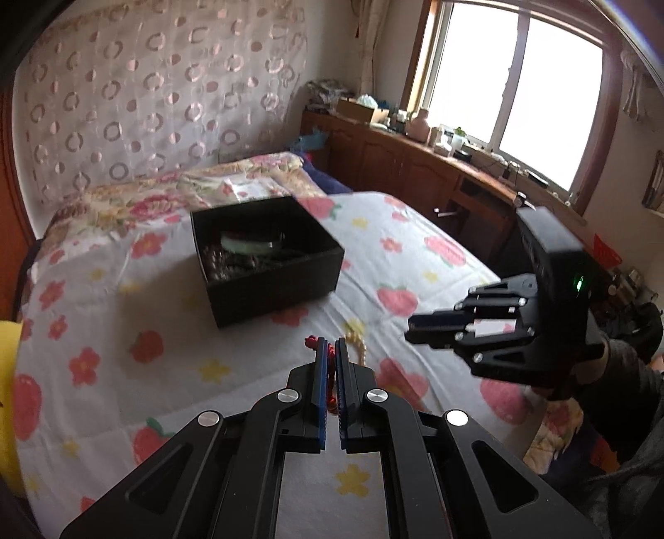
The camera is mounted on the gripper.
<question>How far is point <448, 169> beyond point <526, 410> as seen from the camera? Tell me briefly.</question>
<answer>Depth-wise, point <448, 169> exceeds point <526, 410> by 99.1 cm.</answer>
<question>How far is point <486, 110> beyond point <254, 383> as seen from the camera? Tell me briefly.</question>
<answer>Depth-wise, point <486, 110> exceeds point <254, 383> by 103.6 cm.</answer>
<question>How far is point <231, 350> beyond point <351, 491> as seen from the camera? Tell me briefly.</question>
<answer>Depth-wise, point <231, 350> exceeds point <351, 491> by 6.8 cm.</answer>
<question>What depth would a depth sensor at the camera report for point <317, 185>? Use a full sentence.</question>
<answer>From the look of it, point <317, 185> is 115.0 cm from the camera.</answer>
